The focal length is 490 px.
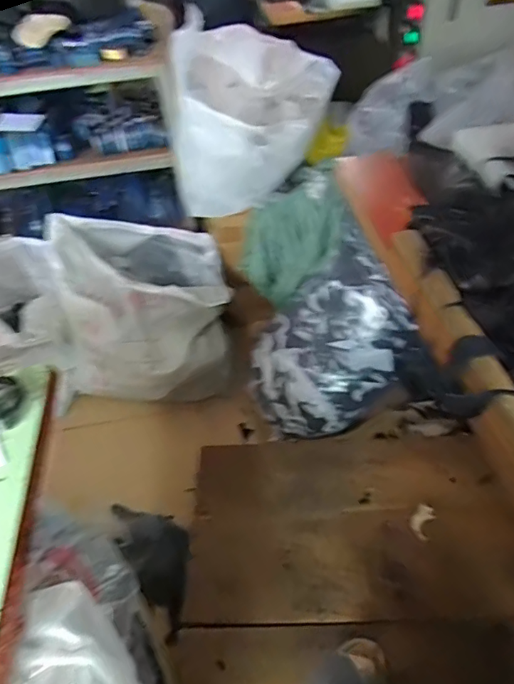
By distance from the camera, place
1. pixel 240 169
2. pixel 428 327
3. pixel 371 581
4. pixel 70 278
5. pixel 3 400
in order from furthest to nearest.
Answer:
pixel 70 278, pixel 240 169, pixel 371 581, pixel 3 400, pixel 428 327

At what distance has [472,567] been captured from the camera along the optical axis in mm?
1266

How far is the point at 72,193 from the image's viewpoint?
6.103ft

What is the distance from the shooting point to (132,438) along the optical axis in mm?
1841

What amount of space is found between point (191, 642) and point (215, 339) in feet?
3.00

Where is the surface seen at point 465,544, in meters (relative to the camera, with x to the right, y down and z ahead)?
(0.550, 0.533, 1.302)

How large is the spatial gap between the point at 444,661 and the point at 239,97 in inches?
60.11

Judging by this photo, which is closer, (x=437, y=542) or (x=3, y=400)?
(x=3, y=400)

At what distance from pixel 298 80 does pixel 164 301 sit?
31.36 inches

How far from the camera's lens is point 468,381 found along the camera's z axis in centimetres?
56.8

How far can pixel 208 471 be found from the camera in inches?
54.57

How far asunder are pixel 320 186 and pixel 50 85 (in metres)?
0.85

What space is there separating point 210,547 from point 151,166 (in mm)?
1222

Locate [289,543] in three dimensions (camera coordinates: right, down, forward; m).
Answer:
(0.086, 0.537, 1.321)

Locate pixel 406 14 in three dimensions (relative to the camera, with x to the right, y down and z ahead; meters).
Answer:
(0.380, -0.832, 1.240)

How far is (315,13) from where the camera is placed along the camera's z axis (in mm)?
1523

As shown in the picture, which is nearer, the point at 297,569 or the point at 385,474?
the point at 297,569

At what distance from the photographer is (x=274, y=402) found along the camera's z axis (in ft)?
5.20

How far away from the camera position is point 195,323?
171.0 cm

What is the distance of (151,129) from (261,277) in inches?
23.40

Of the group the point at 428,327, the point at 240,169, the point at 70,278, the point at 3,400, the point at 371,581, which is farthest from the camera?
the point at 70,278

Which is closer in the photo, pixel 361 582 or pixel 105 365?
pixel 361 582

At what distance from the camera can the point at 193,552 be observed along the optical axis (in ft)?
4.34
